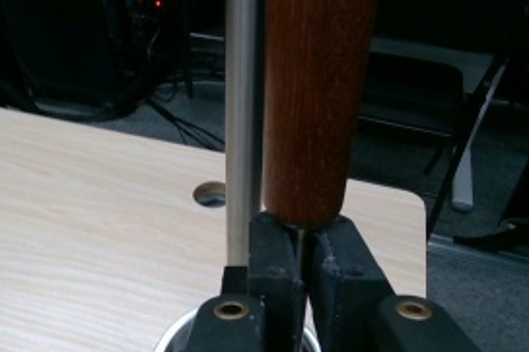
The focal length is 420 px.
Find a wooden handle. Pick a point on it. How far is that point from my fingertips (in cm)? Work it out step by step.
Where the fingertips would meet: pixel (292, 250), depth ~ 11.2 cm
Wooden handle: pixel (319, 14), depth ~ 7.0 cm
Ahead = object depth - fingertip depth = 7.0 - 11.2 = -4.2 cm
Right of the fingertips ~ 0.1 cm
Down from the fingertips ~ -4.2 cm
Total distance = sqrt(ahead**2 + right**2 + down**2) = sqrt((-4.2)**2 + 0.1**2 + (-4.2)**2) = 5.9 cm
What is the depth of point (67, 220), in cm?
46.9
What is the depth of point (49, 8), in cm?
155.0
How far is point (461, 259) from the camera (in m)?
1.310
